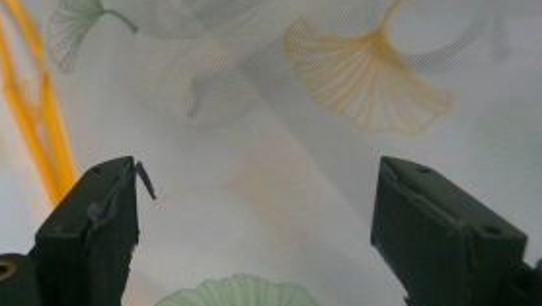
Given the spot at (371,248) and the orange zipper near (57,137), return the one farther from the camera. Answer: The orange zipper near (57,137).
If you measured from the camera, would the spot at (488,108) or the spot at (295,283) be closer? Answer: The spot at (295,283).
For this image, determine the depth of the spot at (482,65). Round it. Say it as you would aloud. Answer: Nineteen centimetres.
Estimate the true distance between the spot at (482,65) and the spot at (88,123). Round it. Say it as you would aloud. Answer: Seventeen centimetres.
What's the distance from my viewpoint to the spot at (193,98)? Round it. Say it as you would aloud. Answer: Nineteen centimetres.
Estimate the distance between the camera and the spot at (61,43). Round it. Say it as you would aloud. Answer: Twenty-one centimetres.
